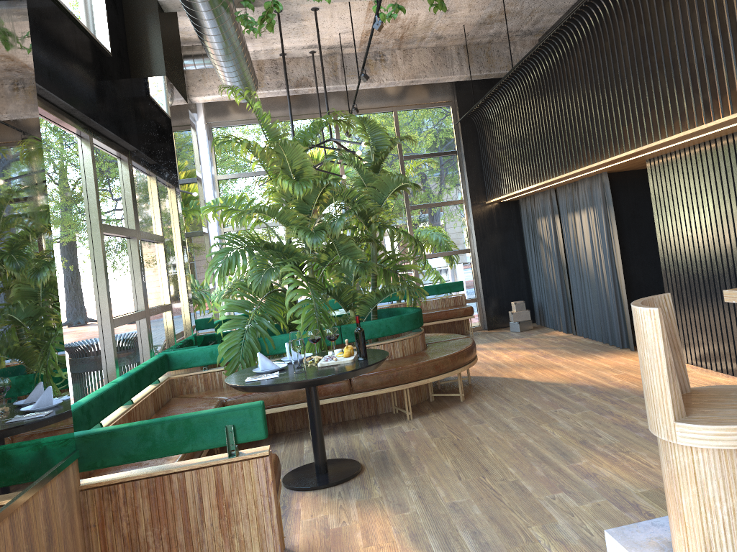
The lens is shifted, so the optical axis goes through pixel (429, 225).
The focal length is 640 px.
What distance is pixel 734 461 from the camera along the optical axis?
2.16m

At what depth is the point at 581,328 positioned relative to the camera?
334 inches

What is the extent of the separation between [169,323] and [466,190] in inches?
230

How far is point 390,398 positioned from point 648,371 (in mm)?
3823

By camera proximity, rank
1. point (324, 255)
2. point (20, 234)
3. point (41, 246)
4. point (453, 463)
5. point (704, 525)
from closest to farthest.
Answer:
1. point (704, 525)
2. point (20, 234)
3. point (41, 246)
4. point (453, 463)
5. point (324, 255)

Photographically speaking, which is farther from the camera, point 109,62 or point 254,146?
point 254,146

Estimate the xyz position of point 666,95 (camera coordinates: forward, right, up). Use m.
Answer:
(5.11, 1.90, 1.03)

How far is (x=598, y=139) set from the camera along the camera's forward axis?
6291 millimetres

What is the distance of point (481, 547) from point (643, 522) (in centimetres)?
77

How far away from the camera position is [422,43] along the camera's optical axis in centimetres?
943

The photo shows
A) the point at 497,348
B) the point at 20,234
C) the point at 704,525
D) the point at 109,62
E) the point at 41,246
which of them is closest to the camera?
the point at 704,525

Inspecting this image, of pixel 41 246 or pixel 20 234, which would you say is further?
pixel 41 246

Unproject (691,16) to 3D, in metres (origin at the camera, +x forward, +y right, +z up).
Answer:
(4.63, 1.89, 1.51)

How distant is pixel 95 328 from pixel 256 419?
85.8 inches

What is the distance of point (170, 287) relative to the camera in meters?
5.62

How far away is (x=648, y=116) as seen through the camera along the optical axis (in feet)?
17.7

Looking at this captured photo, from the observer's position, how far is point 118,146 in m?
5.31

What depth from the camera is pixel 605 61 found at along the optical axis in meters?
6.03

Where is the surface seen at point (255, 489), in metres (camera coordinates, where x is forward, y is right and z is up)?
(2.81, -0.76, -1.17)

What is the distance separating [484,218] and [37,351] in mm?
8243

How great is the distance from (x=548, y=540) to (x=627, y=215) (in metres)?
5.03

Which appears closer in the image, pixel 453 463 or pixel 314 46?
pixel 453 463

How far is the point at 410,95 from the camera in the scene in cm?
1036
